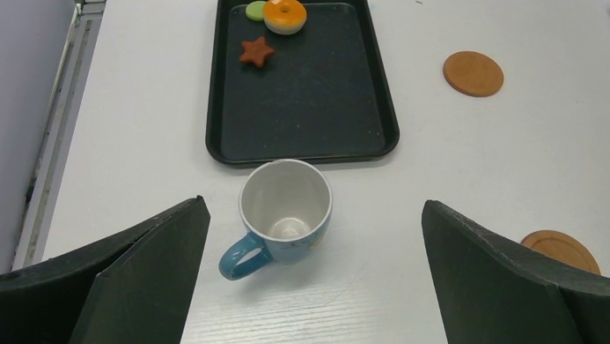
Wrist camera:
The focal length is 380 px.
If this scene were split into depth-ordered layers for compositing, would the layer for the blue cup at column 285, row 192 sit below the layer for the round cookie at column 474, row 76?
[a] no
[b] yes
Answer: a
To crop away whatever lies beyond the round cookie at column 474, row 76, on the side opposite the blue cup at column 285, row 192, which edge of the image would you trim, left or right?
[a] left
[b] right
Answer: b
If the photo were rotated 90 degrees clockwise, which would be further left: the round cookie at column 474, row 76 or the blue cup at column 285, row 192?
[a] the blue cup
[b] the round cookie
Answer: a
To widen the gap between the blue cup at column 285, row 192 and the round cookie at column 474, row 76 by moving only the round cookie at column 474, row 76, should it be shoved left or right in the image?
[a] right
[b] left
Answer: a
Moving the round cookie at column 474, row 76 and the blue cup at column 285, row 192 only sideways so that one eclipses the other as seen from the camera, which does the eclipsing, the round cookie at column 474, row 76 or the blue cup at column 285, row 192?
[a] the round cookie
[b] the blue cup
Answer: b
